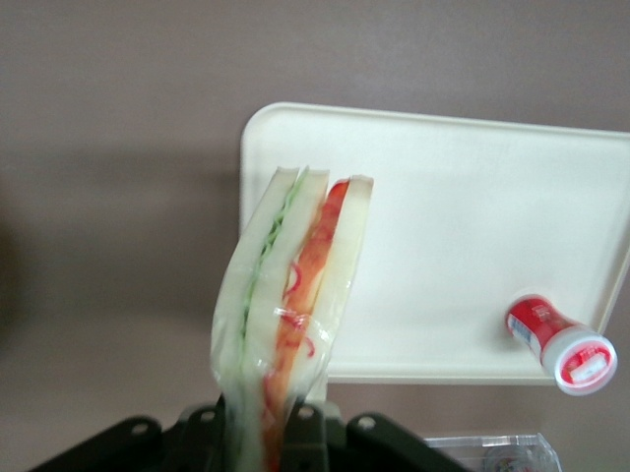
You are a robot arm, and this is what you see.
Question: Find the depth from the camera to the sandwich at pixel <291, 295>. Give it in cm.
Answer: 13.9 cm.

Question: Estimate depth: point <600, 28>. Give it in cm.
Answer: 31.3 cm.

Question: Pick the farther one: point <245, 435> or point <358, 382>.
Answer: Point <358, 382>.

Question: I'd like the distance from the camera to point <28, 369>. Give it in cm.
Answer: 37.4 cm.

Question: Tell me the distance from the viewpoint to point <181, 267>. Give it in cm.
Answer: 35.3 cm.

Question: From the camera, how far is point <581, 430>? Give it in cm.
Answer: 45.7 cm.

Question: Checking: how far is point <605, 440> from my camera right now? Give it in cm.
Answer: 46.4 cm.

